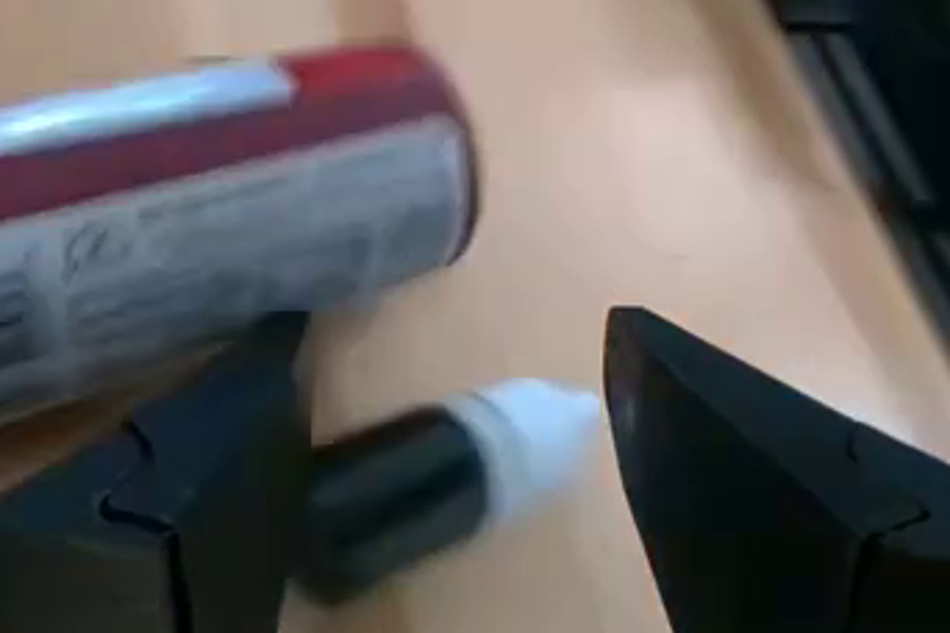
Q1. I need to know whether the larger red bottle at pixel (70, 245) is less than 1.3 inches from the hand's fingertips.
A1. no

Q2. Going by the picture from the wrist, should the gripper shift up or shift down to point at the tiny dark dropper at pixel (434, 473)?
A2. down

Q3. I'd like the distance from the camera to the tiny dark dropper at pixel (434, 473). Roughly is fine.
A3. 4 inches

